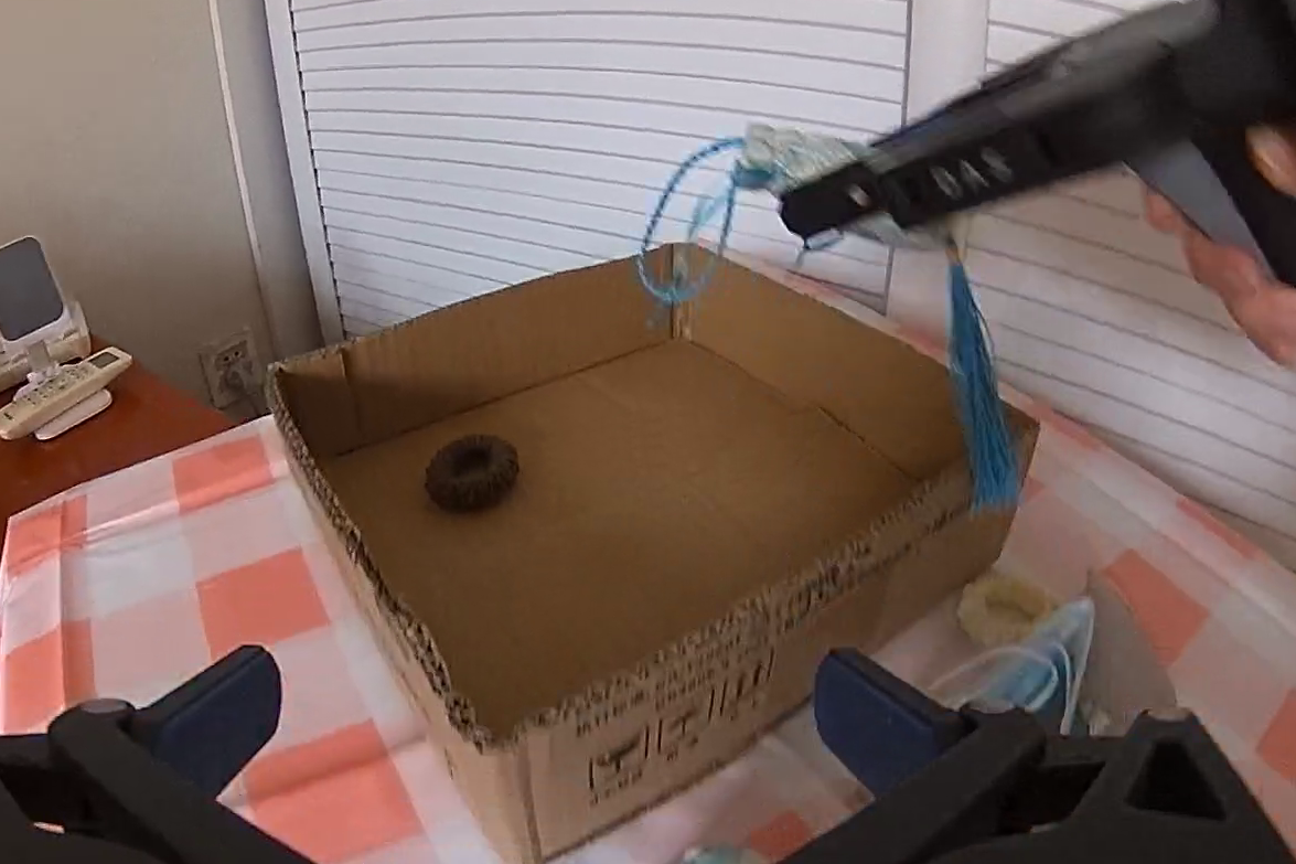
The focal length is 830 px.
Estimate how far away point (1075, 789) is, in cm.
7.7
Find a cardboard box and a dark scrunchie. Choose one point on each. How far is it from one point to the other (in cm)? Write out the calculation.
Cardboard box: pixel (700, 669), depth ≈ 22.3 cm
Dark scrunchie: pixel (471, 472), depth ≈ 37.8 cm
Difference in the image plane ≈ 9.4 cm
Depth difference = 37.8 - 22.3 = 15.5 cm
Total distance = √(difference in the image plane² + depth difference²) = √(9.4² + 15.5²) = 18.1 cm
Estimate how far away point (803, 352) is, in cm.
40.9
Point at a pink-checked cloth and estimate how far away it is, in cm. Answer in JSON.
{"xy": [192, 569], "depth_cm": 37.0}
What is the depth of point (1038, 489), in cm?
36.6
